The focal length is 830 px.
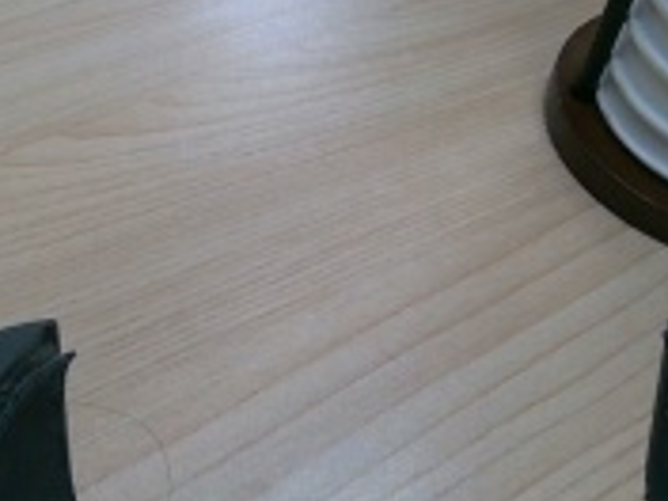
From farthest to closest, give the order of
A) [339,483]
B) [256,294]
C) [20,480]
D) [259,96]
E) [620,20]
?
[259,96], [620,20], [256,294], [339,483], [20,480]

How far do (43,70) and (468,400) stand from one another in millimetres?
165

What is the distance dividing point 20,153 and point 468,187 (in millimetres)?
130

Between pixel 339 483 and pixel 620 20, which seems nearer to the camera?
pixel 339 483

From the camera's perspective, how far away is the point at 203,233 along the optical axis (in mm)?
225

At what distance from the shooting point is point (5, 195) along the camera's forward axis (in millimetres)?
224

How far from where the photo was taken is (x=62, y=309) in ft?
0.666

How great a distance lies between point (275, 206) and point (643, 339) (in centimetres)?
10.5

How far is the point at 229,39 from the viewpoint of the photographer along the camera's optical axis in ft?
0.911

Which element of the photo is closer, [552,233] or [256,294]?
[256,294]

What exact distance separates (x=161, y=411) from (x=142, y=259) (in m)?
0.045

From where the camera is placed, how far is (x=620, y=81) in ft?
0.803

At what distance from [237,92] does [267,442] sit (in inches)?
4.72

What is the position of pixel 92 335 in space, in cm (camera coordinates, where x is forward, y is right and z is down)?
(19.9, -6.0, 2.1)

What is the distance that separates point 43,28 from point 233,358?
14.0cm

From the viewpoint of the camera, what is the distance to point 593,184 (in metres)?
0.250

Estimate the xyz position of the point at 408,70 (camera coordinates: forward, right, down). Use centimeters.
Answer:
(27.8, 2.3, -5.8)

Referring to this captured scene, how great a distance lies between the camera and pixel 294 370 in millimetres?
201

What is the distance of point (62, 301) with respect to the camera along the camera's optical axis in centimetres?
20.5

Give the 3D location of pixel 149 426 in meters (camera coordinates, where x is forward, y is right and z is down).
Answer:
(0.186, -0.043, 0.041)

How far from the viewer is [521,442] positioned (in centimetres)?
19.6

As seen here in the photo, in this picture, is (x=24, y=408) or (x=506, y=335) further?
(x=506, y=335)

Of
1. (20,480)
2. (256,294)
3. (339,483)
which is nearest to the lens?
(20,480)
